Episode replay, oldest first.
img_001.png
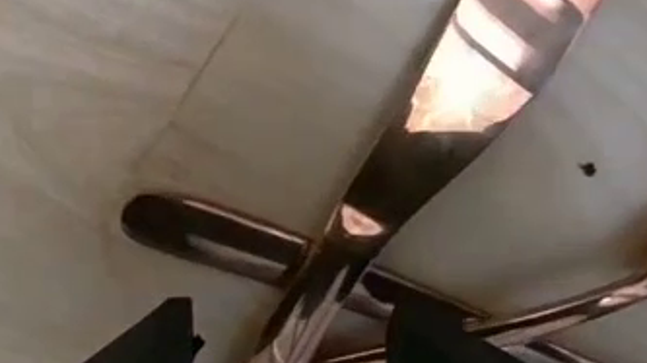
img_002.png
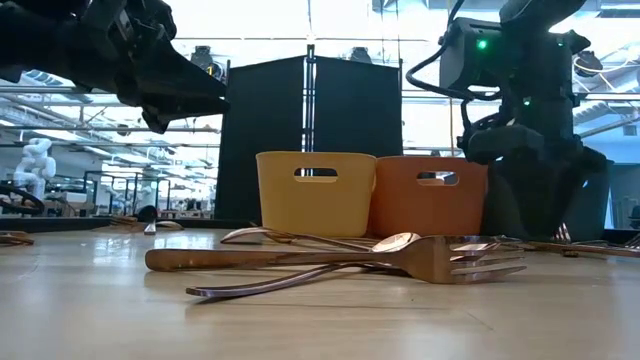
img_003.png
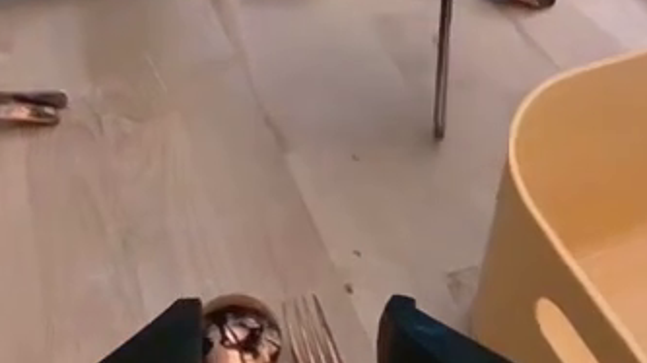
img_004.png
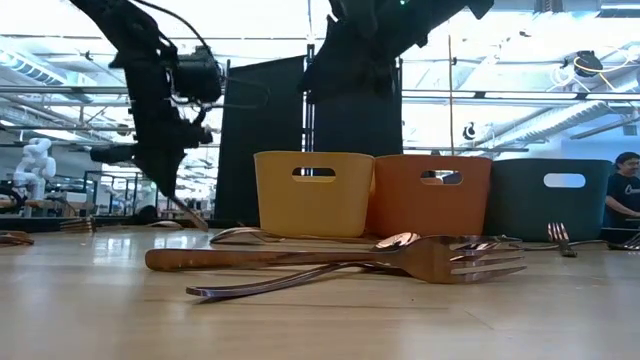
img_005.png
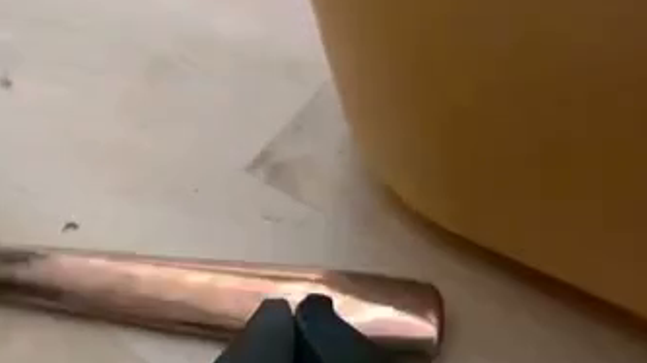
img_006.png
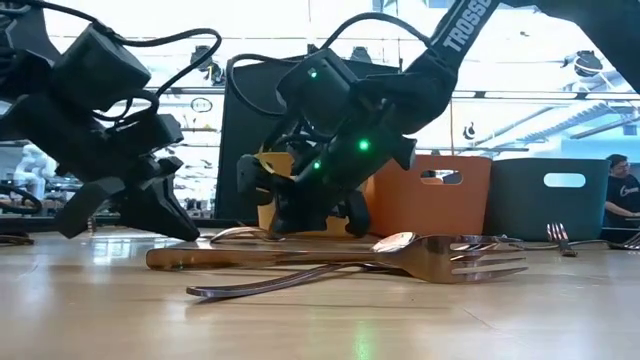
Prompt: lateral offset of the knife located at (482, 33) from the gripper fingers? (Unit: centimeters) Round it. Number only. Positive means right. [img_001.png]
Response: 3

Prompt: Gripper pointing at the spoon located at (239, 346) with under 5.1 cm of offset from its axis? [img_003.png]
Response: no

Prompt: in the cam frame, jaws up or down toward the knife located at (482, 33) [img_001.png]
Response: up

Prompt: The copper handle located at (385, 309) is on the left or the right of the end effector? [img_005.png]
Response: right

